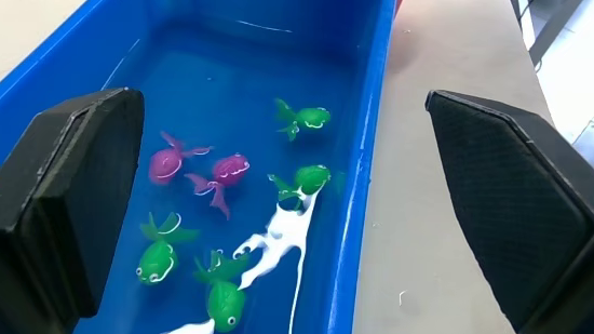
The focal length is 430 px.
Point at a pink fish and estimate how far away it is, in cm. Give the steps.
Position in the image: (229, 169)
Opposite edges: (211, 191), (240, 154)
Apparent size = √((240 - 211)² + (191 - 154)²) = 47 px
Actual size ≈ 2.8 cm
Distance = focal length × actual size / apparent size = 430 × 2.8 / 47 = 25.6 cm
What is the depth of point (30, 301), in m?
0.061
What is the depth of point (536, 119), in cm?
7.3
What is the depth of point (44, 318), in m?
0.064
